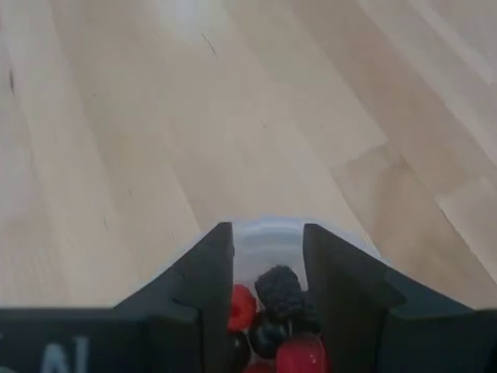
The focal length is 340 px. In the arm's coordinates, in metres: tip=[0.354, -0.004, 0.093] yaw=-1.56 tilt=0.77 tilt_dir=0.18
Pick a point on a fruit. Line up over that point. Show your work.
Fruit: at (268, 330)
Spot straight below the gripper: (285, 273)
Offset right in the image: about -0.009 m
Offset up in the image: about -0.027 m
Image right, in the arm's axes = (cos(yaw), sin(yaw)) = (cos(-1.56), sin(-1.56)) = (0.011, -1.000)
Image up, in the arm's axes = (-sin(yaw), cos(yaw)) = (1.000, 0.011)
Move = offset right * image right + offset up * image up = -0.009 * (0.011, -1.000) + (-0.027) * (1.000, 0.011) = (-0.027, 0.009) m
Target = tip + move = (0.354, -0.004) + (-0.027, 0.009) = (0.327, 0.005) m
Length of the move = sqrt((-0.027)^2 + 0.009^2) = 0.028 m
Lined up already (within 0.02 m)? 0.028 >= 0.02, so no
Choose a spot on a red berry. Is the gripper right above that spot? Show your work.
Red berry: at (243, 300)
Spot straight below the gripper: (285, 273)
Offset right in the image: about -0.022 m
Offset up in the image: about -0.014 m
Image right, in the arm's axes = (cos(yaw), sin(yaw)) = (cos(-1.56), sin(-1.56)) = (0.011, -1.000)
Image up, in the arm's axes = (-sin(yaw), cos(yaw)) = (1.000, 0.011)
Move = offset right * image right + offset up * image up = -0.022 * (0.011, -1.000) + (-0.014) * (1.000, 0.011) = (-0.014, 0.022) m
Target = tip + move = (0.354, -0.004) + (-0.014, 0.022) = (0.340, 0.018) m
Length of the move = sqrt((-0.014)^2 + 0.022^2) = 0.026 m
Lined up (within 0.02 m)? 0.026 >= 0.02, so no
